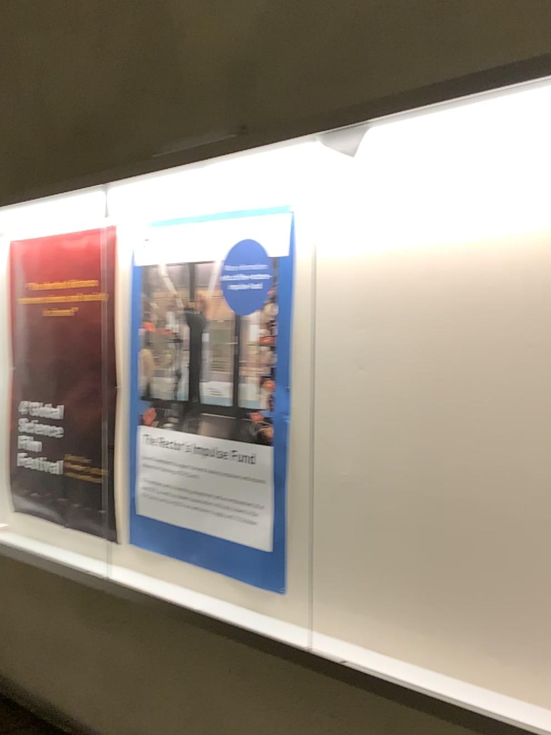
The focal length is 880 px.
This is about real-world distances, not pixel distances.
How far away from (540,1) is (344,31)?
1.98 ft

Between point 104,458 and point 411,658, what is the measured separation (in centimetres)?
151

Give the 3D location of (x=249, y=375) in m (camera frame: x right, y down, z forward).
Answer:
(-0.08, 0.03, 2.72)

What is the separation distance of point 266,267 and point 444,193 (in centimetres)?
65

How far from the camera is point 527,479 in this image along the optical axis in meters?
2.05

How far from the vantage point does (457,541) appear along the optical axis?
2.19 meters

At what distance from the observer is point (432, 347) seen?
2.25 meters

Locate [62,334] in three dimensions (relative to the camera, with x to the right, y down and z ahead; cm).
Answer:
(-85, -13, 353)

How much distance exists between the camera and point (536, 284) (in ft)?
6.68

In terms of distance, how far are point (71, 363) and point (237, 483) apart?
3.52 feet

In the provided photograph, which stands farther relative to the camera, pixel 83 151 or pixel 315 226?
pixel 83 151

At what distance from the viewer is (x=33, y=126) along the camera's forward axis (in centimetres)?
377

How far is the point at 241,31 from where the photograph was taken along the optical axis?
2.81 meters

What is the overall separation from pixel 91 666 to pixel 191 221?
184cm

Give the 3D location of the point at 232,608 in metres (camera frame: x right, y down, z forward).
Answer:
(-0.13, 0.75, 2.73)

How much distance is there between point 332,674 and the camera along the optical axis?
242 cm

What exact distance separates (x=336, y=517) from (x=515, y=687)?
0.66m

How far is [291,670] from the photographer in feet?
8.69

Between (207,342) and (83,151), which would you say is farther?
(83,151)

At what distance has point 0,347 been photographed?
393cm

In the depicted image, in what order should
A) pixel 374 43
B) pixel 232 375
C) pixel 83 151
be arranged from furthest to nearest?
pixel 83 151 > pixel 232 375 > pixel 374 43

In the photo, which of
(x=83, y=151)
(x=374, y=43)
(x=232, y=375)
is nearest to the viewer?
(x=374, y=43)
